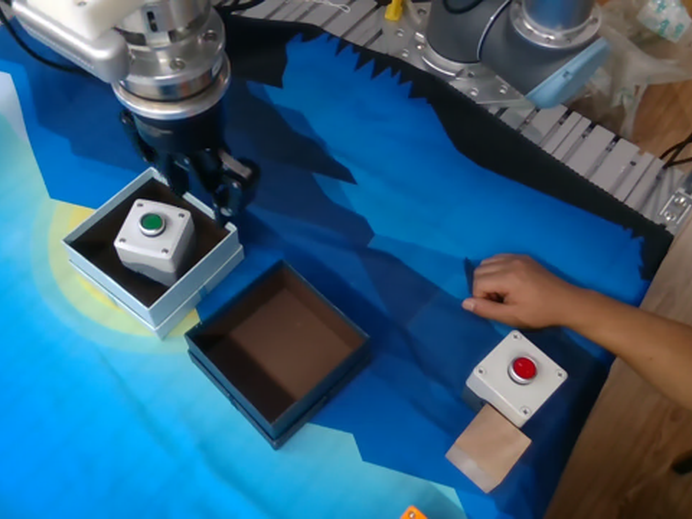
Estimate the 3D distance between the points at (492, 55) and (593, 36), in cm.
13.4
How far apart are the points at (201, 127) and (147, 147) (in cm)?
10.8
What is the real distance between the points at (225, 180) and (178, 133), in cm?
6.7
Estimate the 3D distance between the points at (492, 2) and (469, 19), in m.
0.04
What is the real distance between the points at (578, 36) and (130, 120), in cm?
55.6
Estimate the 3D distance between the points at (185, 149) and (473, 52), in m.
0.56
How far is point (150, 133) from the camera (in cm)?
51.2
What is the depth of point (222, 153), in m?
0.55
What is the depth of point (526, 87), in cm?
89.2
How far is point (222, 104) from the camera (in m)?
0.52
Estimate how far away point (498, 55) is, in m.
0.90
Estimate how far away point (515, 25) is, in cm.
84.5
